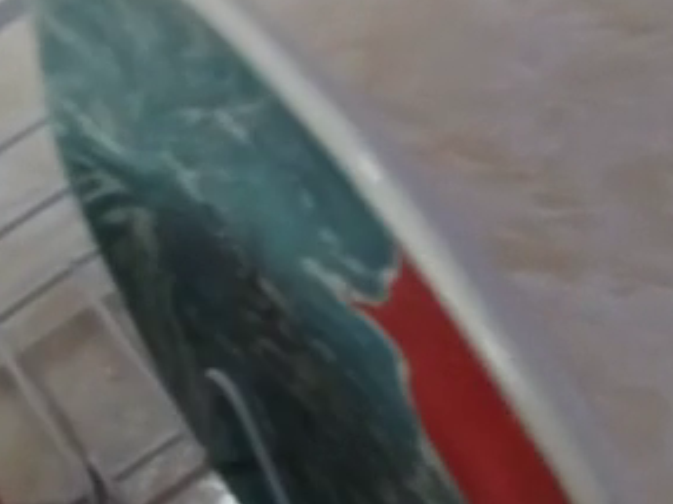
> How far back from the lens is the spot at pixel (x=620, y=432)? Report lengths in cm. Format: JSON
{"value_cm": 33.3}
> Compute the depth of the spot at pixel (x=664, y=300) in camera coordinates. Report lengths in cm. Format: JSON
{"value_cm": 34.7}
> Depth to the spot at pixel (x=495, y=319), please. Report lengths in cm. Format: JSON
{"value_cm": 12.9}
> Quick one: depth of the spot at pixel (x=85, y=191)? Report lengths in cm. Format: JSON
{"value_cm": 28.5}
> Tell me how far it is between the spot at pixel (x=85, y=191) and the spot at pixel (x=664, y=300). Report lengths in cm. Format: JSON
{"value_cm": 17.1}
> How far away does the spot at pixel (x=97, y=373) sit from the point where this was shot? Report lengths in cm. Format: JSON
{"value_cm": 36.2}
